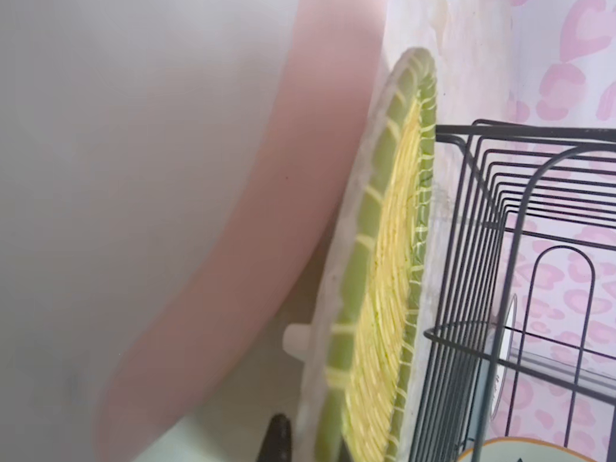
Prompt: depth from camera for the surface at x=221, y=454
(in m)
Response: It's roughly 0.128 metres from the lens.

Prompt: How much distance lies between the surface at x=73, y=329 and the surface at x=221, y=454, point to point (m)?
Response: 0.071 metres

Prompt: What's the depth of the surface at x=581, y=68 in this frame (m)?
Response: Looks like 0.456 metres.

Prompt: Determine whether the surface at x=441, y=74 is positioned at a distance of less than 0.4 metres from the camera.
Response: yes

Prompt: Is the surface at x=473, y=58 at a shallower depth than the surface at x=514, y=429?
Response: yes

